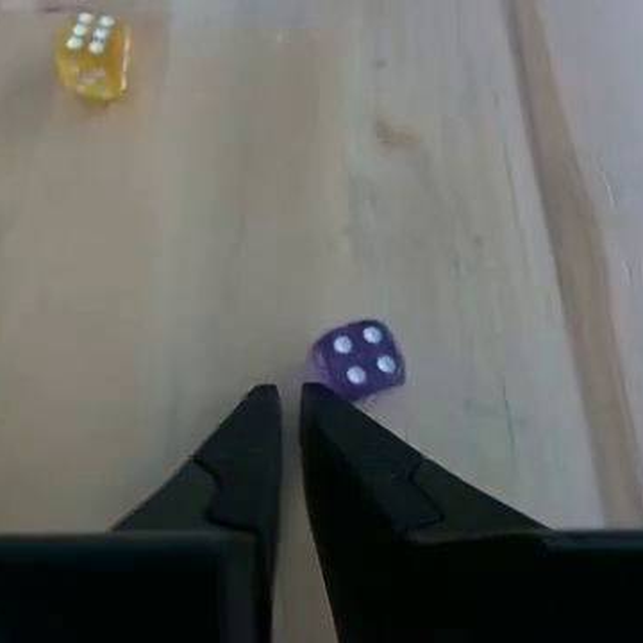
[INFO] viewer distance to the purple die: 11 centimetres
